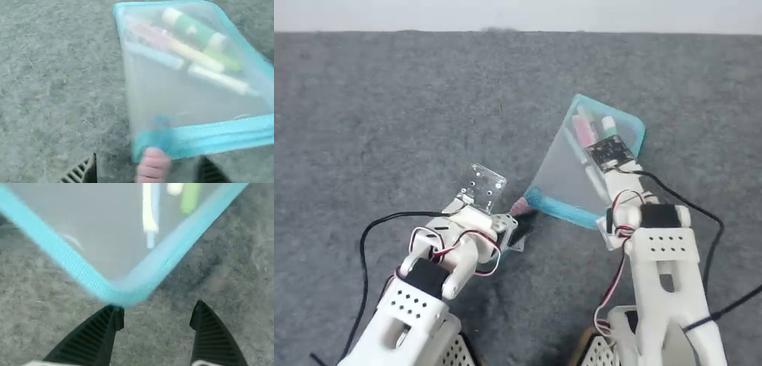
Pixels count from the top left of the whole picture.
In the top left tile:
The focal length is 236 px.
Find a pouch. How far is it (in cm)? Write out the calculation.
Pixel: (184, 102)
Edges: (125, 84), (271, 64)
Size in the image = sqrt((271 - 125)^2 + (84 - 64)^2) = 147 px
Physical size ≈ 13.3 cm
Distance from the camera = focal length * physical size / size in the image = 236 * 13.3 / 147 = 21.4 cm
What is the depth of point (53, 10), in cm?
27.6
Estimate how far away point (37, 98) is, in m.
0.227
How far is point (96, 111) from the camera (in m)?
0.214
